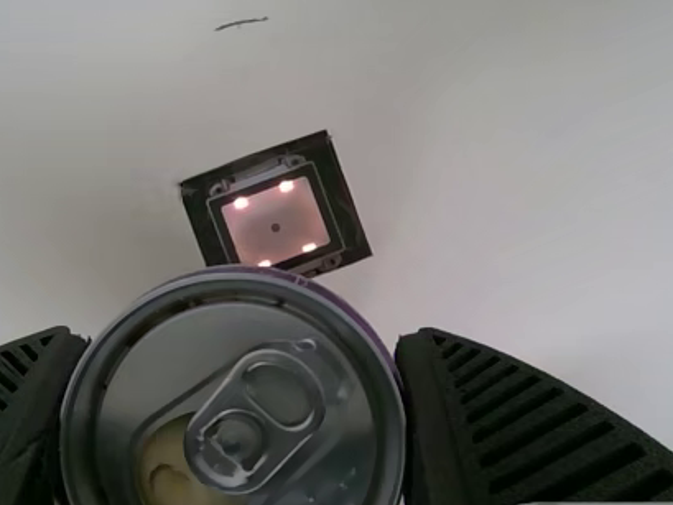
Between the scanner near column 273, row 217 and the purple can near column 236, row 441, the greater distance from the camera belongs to the scanner.
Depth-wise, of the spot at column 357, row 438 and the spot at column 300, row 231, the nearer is the spot at column 357, row 438.
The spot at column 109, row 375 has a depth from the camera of 4.0 inches.
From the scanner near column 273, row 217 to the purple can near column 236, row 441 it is 7.6 inches.
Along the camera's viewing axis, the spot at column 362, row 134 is 11.4 inches out.
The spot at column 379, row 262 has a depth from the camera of 11.4 inches.
